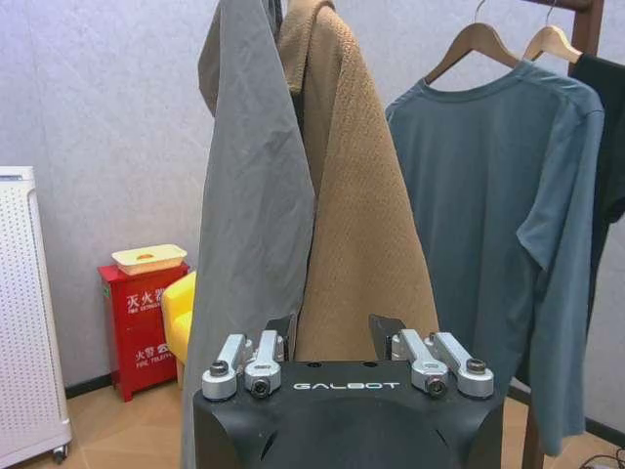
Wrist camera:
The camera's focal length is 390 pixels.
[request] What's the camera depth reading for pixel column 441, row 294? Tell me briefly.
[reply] Looks like 660 mm.
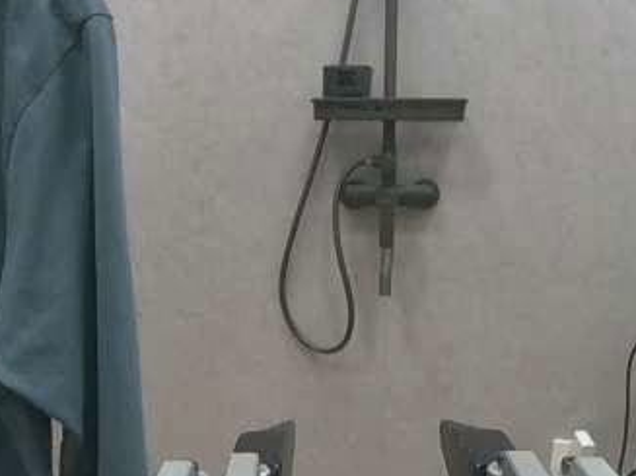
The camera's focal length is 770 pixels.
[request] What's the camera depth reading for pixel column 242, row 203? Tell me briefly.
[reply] Looks like 1567 mm.
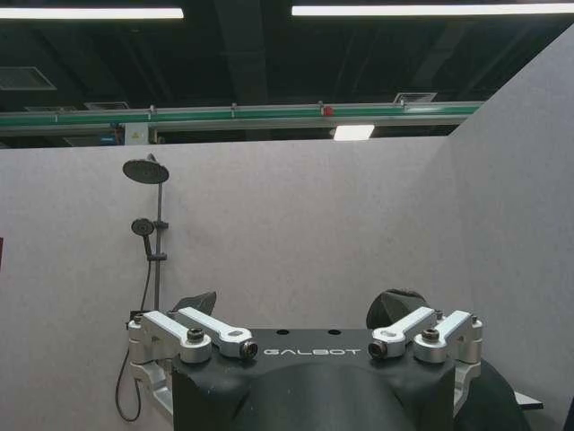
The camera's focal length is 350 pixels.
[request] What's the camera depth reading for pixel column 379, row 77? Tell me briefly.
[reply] Looks like 5065 mm.
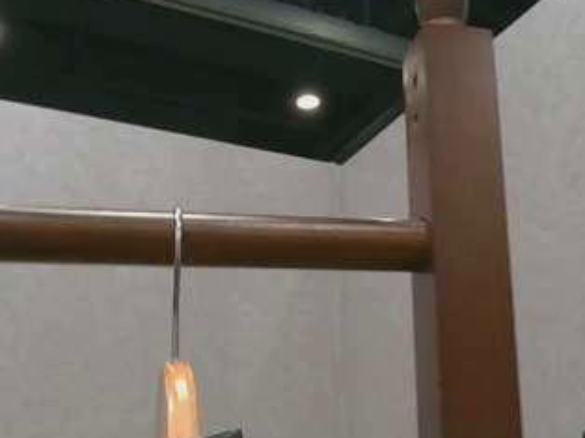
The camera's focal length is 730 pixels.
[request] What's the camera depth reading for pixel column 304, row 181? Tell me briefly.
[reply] Looks like 2152 mm.
